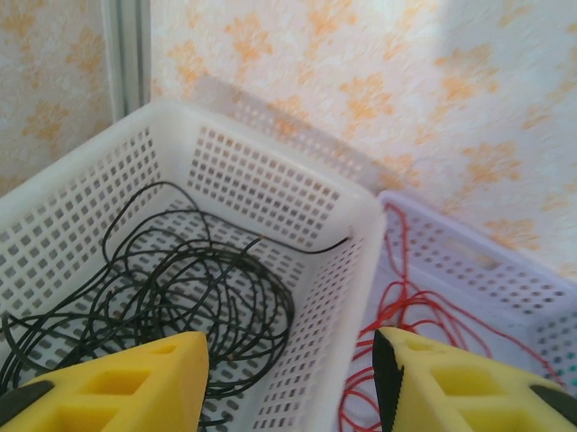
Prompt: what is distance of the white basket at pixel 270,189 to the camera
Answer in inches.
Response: 15.2 inches.

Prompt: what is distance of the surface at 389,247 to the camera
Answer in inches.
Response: 17.2 inches.

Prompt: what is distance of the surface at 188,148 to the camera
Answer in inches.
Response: 15.3 inches.

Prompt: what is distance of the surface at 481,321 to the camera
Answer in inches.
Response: 16.4 inches.

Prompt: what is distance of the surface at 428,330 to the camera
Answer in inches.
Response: 15.4 inches.

